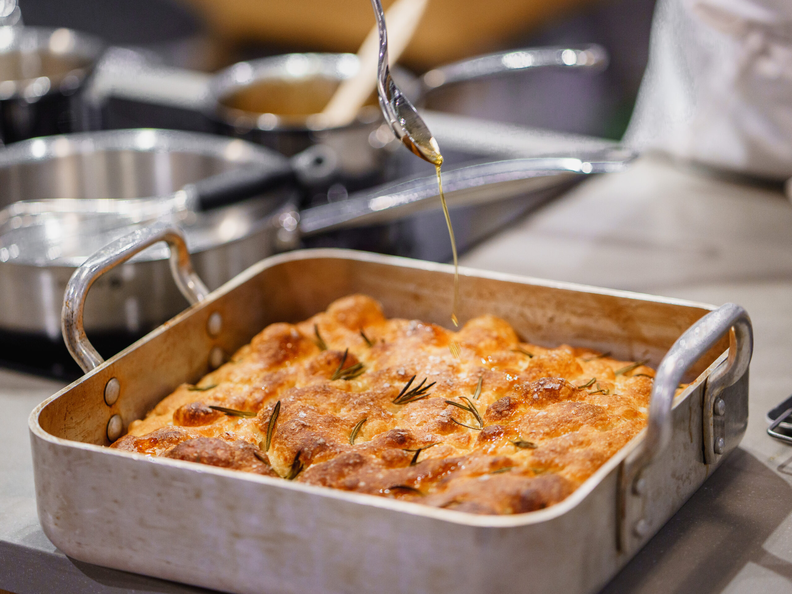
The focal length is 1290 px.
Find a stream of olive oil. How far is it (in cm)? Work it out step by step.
Position in the image: (450, 235)
Opposite edges: (441, 161), (458, 357)
Size in the image = √((458 - 441)² + (357 - 161)²) = 197 px
Real size ≈ 11.8 cm
Depth = focal length · real size / size in the image = 1290 · 11.8 / 197 = 77.3 cm
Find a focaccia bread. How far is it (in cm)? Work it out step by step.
Position in the image: (405, 409)
Opposite edges: (135, 421), (642, 417)
Size in the image = √((642 - 135)² + (421 - 417)²) = 507 px
Real size ≈ 27.7 cm
Depth = focal length · real size / size in the image = 1290 · 27.7 / 507 = 70.5 cm
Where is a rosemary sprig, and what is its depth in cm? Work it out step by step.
Position in the image: (272, 424)
Opposite edges: (265, 450), (279, 400)
Size in the image = √((279 - 265)² + (450 - 400)²) = 52 px
Real size ≈ 2.8 cm
Depth = focal length · real size / size in the image = 1290 · 2.8 / 52 = 69.5 cm
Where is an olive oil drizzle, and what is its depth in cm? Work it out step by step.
Position in the image: (436, 161)
Opposite edges: (425, 139), (458, 357)
Size in the image = √((458 - 425)² + (357 - 139)²) = 220 px
Real size ≈ 12.2 cm
Depth = focal length · real size / size in the image = 1290 · 12.2 / 220 = 71.5 cm
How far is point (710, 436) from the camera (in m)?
0.67
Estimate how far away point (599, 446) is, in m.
0.64
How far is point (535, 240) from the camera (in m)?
1.09
